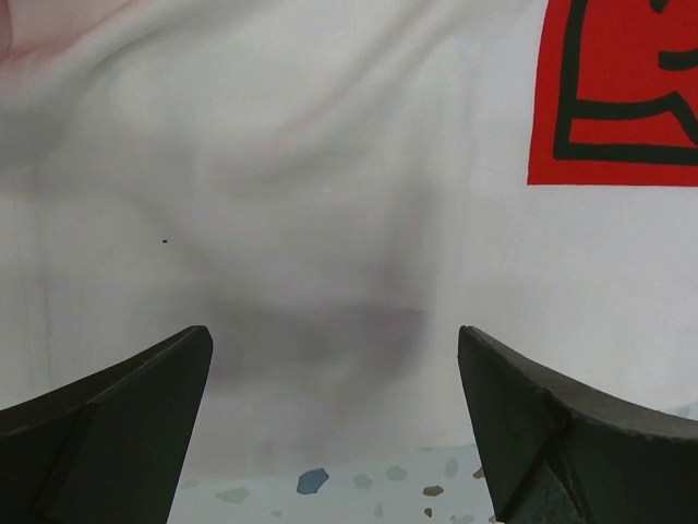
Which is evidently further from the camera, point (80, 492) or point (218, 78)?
point (218, 78)

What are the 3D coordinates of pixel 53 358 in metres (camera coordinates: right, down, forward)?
(-0.113, 0.035, 0.157)

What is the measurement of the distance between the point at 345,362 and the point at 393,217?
0.064m

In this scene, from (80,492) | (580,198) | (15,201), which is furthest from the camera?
(580,198)

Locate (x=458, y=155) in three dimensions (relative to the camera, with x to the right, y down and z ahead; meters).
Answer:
(0.041, -0.044, 0.169)

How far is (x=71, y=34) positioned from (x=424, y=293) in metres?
0.155

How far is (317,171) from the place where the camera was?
0.160 m

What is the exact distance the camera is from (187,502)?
181 millimetres

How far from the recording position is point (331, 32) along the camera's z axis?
150 millimetres

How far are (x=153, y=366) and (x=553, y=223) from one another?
0.537ft

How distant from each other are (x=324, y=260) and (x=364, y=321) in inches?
1.24

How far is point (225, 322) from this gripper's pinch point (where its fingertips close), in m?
0.047

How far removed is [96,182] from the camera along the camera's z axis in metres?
0.146

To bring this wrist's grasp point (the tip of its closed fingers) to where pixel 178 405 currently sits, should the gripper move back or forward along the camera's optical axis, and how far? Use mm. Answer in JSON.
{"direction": "back", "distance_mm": 29}

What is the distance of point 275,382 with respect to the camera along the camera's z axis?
0.176 m

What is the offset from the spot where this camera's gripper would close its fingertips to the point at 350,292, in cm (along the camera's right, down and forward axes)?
(0.6, -1.4, 2.5)

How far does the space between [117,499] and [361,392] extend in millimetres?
110

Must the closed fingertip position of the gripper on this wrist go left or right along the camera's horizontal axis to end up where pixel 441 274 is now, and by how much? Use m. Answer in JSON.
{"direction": "right", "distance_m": 0.044}

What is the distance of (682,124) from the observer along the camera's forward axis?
18.5 centimetres

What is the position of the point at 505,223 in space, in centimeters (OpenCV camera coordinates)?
(6.3, -1.8, 18.0)

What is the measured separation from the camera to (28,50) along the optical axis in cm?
13.4

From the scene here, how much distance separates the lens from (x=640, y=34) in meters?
0.172

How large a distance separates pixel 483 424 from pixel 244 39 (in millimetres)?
146

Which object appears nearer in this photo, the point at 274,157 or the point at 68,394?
the point at 68,394

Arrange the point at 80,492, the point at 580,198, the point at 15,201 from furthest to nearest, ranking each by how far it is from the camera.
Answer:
the point at 580,198 → the point at 15,201 → the point at 80,492

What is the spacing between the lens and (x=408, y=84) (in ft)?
0.522
